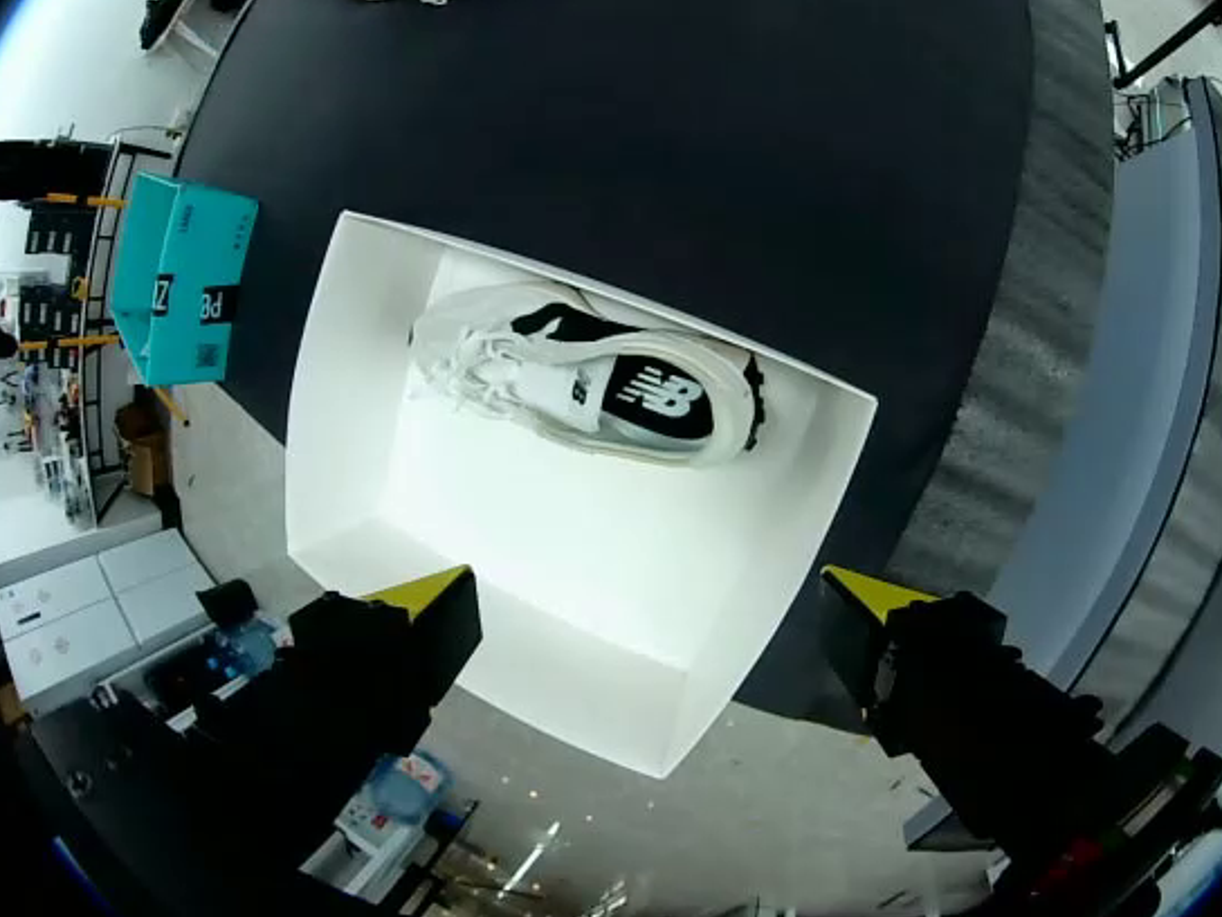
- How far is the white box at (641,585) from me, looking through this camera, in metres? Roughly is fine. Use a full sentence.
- Relative to the camera, the white box at (641,585) sits at a depth of 0.40m.
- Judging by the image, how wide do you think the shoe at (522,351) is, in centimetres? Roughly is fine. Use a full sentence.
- To grasp the shoe at (522,351), the gripper must open about 9cm.
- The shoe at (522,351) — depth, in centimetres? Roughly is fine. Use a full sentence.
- The estimated depth of the shoe at (522,351) from the camera is 32cm.
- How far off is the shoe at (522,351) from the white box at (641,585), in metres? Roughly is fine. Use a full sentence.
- The white box at (641,585) and the shoe at (522,351) sit about 0.23m from each other.
